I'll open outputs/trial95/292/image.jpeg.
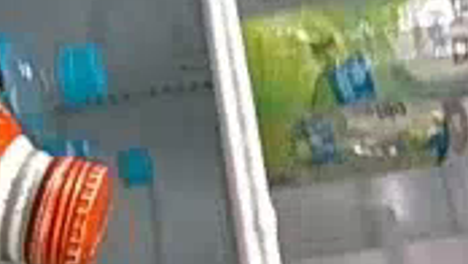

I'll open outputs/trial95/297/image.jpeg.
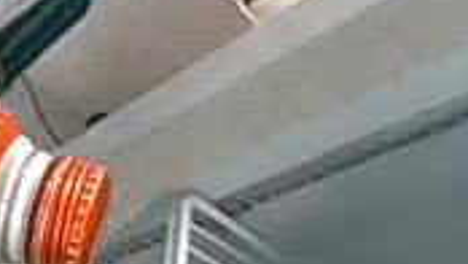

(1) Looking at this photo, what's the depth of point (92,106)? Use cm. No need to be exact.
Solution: 135 cm
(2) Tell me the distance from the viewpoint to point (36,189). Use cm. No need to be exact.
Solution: 15 cm
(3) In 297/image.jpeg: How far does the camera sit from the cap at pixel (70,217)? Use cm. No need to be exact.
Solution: 15 cm
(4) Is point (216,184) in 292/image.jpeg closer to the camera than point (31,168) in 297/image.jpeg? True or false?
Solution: false
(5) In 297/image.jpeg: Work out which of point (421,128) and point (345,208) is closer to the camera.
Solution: point (421,128)
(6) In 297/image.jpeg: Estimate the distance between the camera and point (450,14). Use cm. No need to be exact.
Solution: 28 cm
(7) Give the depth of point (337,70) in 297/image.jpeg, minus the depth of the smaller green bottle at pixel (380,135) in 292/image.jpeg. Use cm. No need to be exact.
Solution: -12 cm
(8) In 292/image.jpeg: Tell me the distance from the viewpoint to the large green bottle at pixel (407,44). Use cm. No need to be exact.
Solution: 28 cm
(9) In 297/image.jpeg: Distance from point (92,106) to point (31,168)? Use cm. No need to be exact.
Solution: 123 cm
